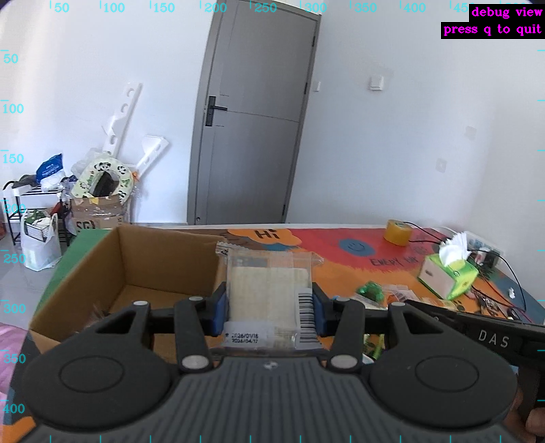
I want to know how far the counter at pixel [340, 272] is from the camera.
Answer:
around 18.8 inches
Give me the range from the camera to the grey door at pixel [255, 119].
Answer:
around 72.9 inches
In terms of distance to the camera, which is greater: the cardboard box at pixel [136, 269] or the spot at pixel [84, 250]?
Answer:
the spot at pixel [84, 250]
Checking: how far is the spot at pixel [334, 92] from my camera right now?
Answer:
around 61.4 inches
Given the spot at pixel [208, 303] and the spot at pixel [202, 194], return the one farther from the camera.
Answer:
the spot at pixel [202, 194]
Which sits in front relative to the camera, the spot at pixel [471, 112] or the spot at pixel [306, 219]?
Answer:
the spot at pixel [471, 112]
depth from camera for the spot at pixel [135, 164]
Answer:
around 63.6 inches
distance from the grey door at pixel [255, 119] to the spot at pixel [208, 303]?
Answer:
around 76.9 inches
